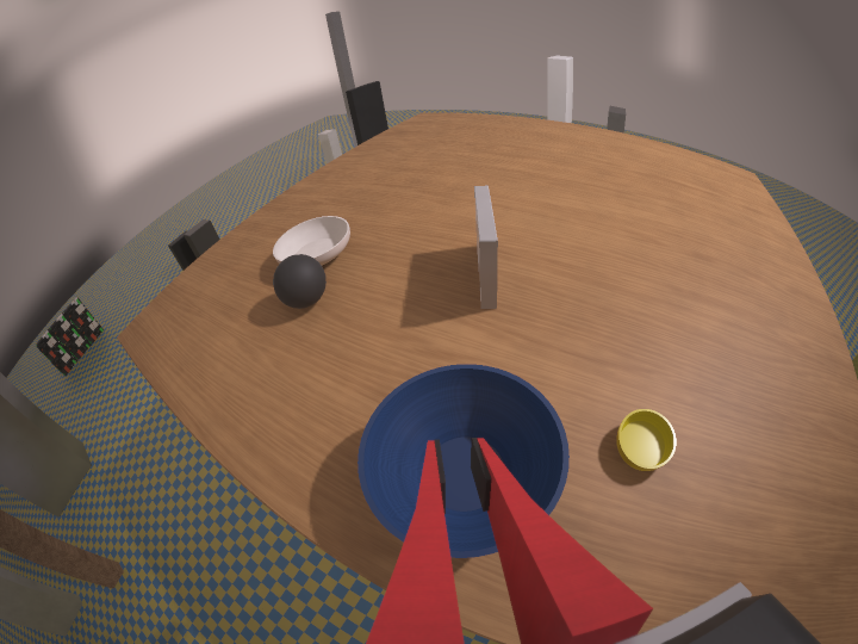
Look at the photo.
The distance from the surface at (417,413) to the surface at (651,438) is 0.203 meters.
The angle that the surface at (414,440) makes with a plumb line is 39 degrees.
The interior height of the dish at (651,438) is 0.013 meters.
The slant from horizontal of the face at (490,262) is 90 degrees.
